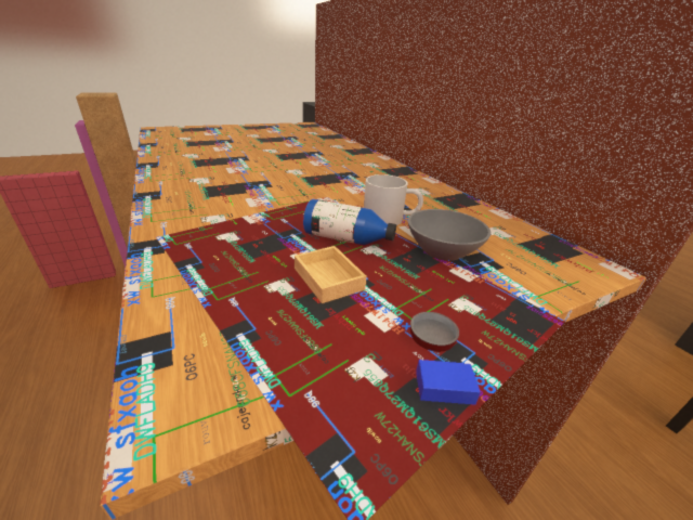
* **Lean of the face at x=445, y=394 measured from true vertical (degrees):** 2 degrees
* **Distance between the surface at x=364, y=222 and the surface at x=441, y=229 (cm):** 16.6 centimeters
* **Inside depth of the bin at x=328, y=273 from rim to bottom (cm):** 2.0 centimeters
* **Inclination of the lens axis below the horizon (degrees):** 31 degrees
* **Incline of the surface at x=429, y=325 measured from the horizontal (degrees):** 1 degree
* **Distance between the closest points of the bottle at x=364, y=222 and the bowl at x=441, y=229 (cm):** 2.0 centimeters
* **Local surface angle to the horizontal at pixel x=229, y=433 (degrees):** 0 degrees
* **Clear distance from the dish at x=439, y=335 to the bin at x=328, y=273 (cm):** 9.0 centimeters
